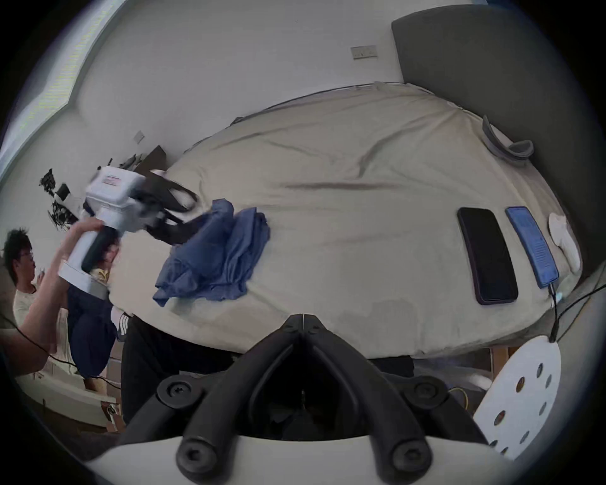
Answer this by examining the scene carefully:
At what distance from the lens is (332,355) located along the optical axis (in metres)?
0.068

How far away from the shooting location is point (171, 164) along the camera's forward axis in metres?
1.523

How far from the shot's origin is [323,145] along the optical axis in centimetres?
44.8

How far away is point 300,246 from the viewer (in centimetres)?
27.7

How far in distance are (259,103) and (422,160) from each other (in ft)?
4.432

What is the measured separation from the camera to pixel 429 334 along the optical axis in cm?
15.3

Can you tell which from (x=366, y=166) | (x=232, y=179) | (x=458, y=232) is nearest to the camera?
(x=458, y=232)

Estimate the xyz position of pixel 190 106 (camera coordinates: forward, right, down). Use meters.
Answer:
(1.043, -0.966, -1.172)

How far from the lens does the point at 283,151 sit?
50.2cm

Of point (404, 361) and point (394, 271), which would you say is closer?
point (404, 361)

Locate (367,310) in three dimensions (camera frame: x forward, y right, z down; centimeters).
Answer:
(19.4, 7.7, 7.9)

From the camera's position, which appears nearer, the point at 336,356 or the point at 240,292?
the point at 336,356

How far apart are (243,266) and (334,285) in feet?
0.480

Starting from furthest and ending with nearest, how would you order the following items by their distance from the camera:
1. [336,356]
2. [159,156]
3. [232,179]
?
[159,156]
[232,179]
[336,356]

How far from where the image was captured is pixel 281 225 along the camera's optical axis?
12.49 inches

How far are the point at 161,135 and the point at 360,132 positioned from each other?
192.0 centimetres

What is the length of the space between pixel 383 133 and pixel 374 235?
34.7 cm

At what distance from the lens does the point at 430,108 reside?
0.447 metres

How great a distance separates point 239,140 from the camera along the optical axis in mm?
758

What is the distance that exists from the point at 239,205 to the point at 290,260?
0.223 meters

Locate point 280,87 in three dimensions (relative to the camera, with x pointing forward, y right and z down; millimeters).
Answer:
(995, -164, -1151)

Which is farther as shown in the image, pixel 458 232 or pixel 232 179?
pixel 232 179

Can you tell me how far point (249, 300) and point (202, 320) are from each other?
0.098m
